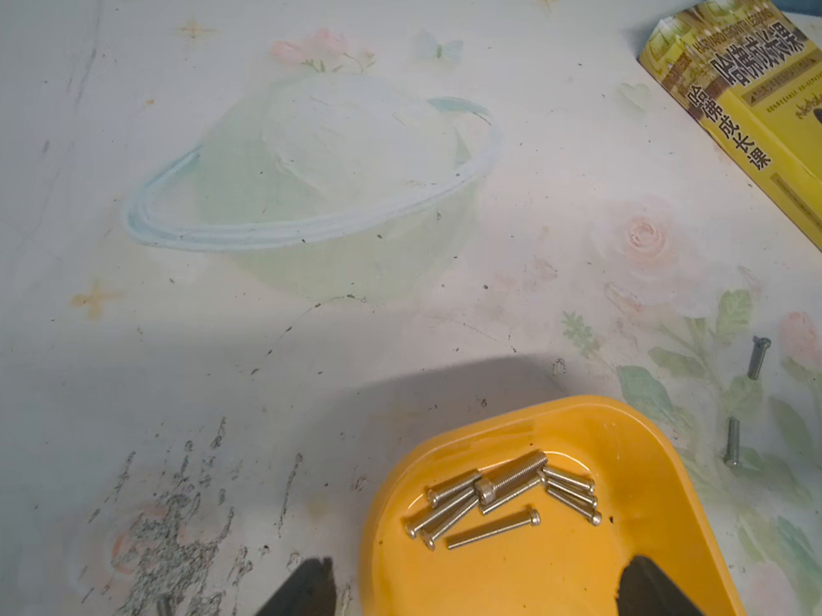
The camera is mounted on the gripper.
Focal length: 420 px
[request] In the direction the gripper is pointing, how far off is the yellow tray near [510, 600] (cm)?
[reply] 8.3 centimetres
[request] How far forward is the screw near [528, 518], measured from the fingertips along where the gripper points (cm)?
[reply] 11.2 centimetres
[request] Teleop question: on the wrist feed, do I drive up or down to aim at the yellow tray?
[reply] Down
[request] So is the yellow tray left of the fingers, or right of them?
[reply] Right
[request] Sideways move to line up with the screw near [528, 518], please. Give it in cm.
[reply] 3.2 centimetres to the right
